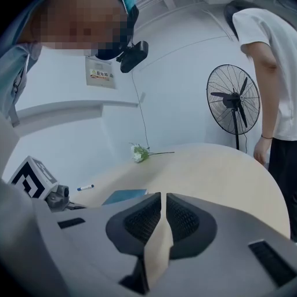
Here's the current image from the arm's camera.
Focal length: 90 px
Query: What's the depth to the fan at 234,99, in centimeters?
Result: Looks like 52.9 cm.
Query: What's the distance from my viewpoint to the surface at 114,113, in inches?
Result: Depth: 47.4 in.
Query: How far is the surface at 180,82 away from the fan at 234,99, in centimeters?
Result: Somewhere around 91.2 cm.
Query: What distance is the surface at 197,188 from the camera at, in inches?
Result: It's 8.1 in away.
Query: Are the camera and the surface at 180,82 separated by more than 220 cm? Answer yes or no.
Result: no
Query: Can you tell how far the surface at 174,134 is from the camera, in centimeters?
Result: I'd estimate 150.3 cm.
